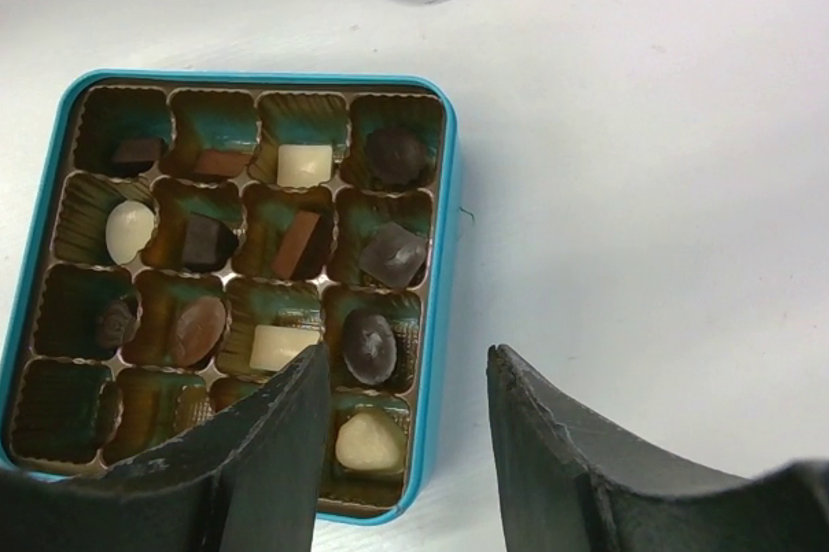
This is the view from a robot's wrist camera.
To tow the teal box at pixel (x=94, y=400) further from the centre of the photo, which side of it should the rope be tied to, left or right?
[A] left
[B] right
Answer: [A] left
If the wrist turned the camera away from the teal box at pixel (x=94, y=400), would it be turning left or right?
[A] left
[B] right
Answer: [B] right
